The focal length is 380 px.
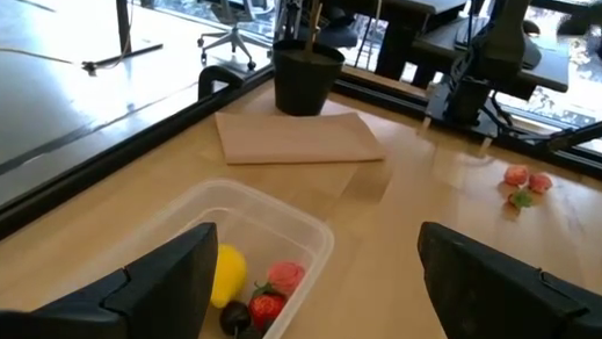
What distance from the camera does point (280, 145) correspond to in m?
0.517

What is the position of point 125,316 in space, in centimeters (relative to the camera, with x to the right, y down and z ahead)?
(-2.8, 2.4, 5.8)

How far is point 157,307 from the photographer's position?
0.225 ft

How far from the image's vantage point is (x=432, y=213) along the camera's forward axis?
0.475 metres

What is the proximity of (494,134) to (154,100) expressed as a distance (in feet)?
6.635

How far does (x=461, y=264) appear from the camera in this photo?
85 mm

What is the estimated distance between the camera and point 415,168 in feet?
1.823

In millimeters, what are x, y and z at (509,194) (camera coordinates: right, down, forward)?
(298, 36, 546)

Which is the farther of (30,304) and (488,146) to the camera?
(488,146)

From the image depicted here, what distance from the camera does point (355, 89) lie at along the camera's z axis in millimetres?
725

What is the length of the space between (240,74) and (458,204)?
408 millimetres

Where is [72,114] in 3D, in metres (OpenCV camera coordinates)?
(-1.218, -0.294, 1.944)

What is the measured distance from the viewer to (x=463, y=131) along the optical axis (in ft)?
2.159

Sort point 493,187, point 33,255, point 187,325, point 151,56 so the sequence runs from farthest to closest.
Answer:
point 151,56, point 493,187, point 33,255, point 187,325

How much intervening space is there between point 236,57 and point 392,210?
273.8cm

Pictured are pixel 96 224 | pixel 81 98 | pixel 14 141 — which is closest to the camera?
pixel 96 224

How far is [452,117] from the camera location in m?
0.672

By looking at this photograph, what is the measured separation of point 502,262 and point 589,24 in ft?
1.270

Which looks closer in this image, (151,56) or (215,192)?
(215,192)

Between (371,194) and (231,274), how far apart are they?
0.246 metres

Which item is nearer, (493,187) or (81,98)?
(493,187)

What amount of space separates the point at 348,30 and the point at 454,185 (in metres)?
2.159

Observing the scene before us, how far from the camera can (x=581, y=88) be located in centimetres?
266.1
